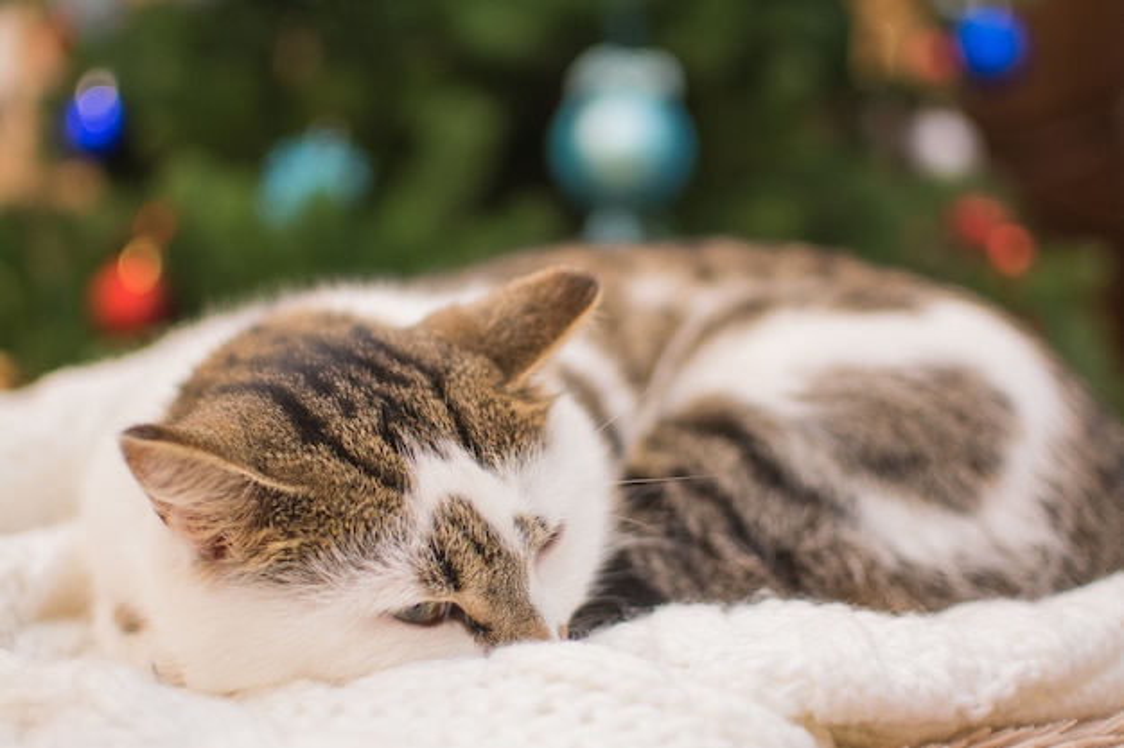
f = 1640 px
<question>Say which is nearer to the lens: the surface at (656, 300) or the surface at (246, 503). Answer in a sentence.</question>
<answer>Comparing the surface at (656, 300) with the surface at (246, 503), the nearer to the camera is the surface at (246, 503).</answer>
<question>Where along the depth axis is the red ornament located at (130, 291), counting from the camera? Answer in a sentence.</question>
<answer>Measured from the camera, the red ornament located at (130, 291) is 0.792m away.</answer>
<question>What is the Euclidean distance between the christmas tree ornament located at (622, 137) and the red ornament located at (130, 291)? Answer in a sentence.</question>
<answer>The christmas tree ornament located at (622, 137) and the red ornament located at (130, 291) are 0.248m apart.</answer>
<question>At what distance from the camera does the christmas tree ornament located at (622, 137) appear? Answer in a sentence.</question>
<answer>The range from the camera to the christmas tree ornament located at (622, 137) is 0.786m.</answer>
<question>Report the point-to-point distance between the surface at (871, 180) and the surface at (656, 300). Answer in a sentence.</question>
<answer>Measured in 3D, the distance from the surface at (871, 180) to the surface at (656, 300) is 0.280m.</answer>
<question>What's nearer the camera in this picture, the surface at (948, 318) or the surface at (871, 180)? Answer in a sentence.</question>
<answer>Comparing how far the surface at (948, 318) and the surface at (871, 180) are from the camera, the nearer is the surface at (948, 318).</answer>
